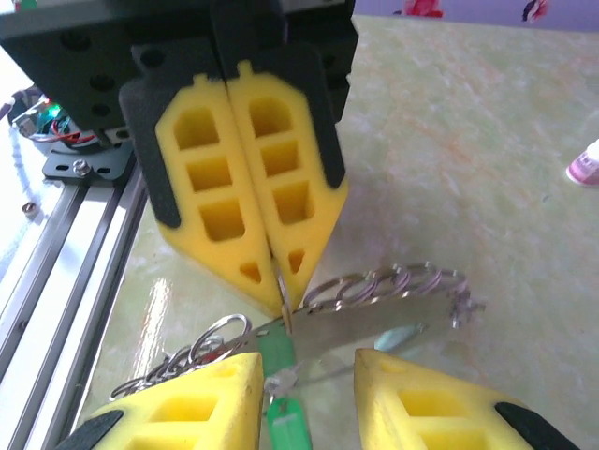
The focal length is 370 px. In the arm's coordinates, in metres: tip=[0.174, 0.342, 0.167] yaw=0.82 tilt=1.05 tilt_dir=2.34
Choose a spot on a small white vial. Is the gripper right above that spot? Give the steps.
Small white vial: at (583, 171)
Spot straight below the gripper: (285, 435)
Gap right in the picture ≈ 0.275 m
Gap up in the picture ≈ 0.211 m
Picture right, in the arm's axes = (cos(yaw), sin(yaw)) = (cos(0.82), sin(0.82)) = (0.682, 0.731)
Picture up, in the arm's axes = (-sin(yaw), cos(yaw)) = (-0.731, 0.682)
Move = gap right · picture right + gap up · picture up = 0.275 · (0.682, 0.731) + 0.211 · (-0.731, 0.682) = (0.033, 0.345) m
Goal = tip + move = (0.174, 0.342) + (0.033, 0.345) = (0.207, 0.687) m
Distance to move = √(0.033² + 0.345²) = 0.347 m
Lined up (within 0.02 m)? 0.347 ≥ 0.02, so no
